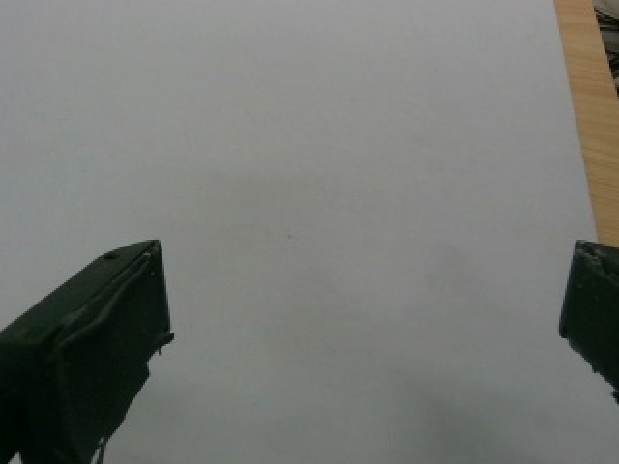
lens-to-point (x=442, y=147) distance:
18.4cm
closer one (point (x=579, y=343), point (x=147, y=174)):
Point (x=579, y=343)
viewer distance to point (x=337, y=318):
14.1cm
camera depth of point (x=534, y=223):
16.3cm
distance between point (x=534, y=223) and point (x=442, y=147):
5.0cm
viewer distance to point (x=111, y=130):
18.8cm
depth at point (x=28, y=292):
14.5cm
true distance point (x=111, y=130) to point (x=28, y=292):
7.8cm
